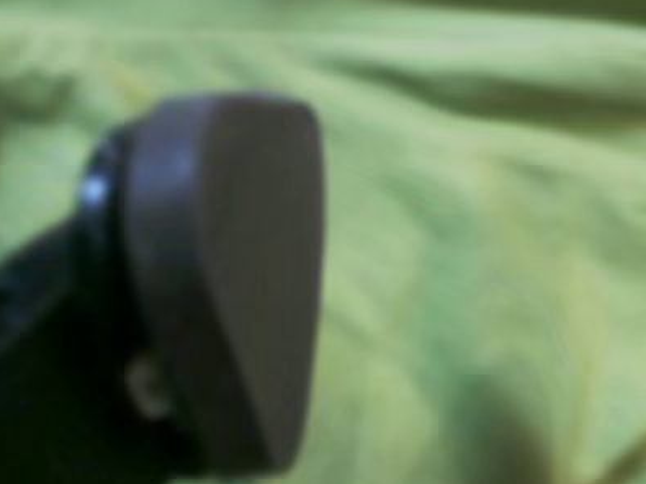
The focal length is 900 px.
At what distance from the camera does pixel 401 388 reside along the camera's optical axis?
17.8 cm

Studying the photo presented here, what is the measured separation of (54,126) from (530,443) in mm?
110

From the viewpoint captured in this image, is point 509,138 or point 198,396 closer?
point 198,396

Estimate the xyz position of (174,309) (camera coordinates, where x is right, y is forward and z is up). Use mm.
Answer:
(-12, 82, -6)

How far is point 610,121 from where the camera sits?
0.180 metres

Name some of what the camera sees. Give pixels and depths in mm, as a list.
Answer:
- T-shirt (511,69): 180 mm

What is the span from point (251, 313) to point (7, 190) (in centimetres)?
11.4

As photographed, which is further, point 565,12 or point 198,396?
point 565,12

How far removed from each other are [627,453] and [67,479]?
121 millimetres

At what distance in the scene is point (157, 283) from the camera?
0.267ft

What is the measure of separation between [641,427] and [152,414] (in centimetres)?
11.4

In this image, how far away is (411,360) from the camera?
7.05 inches

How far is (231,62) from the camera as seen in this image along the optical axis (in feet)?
0.627

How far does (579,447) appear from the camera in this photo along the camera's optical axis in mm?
171

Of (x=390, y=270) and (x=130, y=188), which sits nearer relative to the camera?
(x=130, y=188)

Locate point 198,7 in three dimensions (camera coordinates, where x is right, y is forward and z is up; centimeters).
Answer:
(-2.4, 19.5, 4.8)

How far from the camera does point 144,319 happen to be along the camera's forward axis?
0.275 feet

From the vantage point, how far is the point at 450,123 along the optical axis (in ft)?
0.609
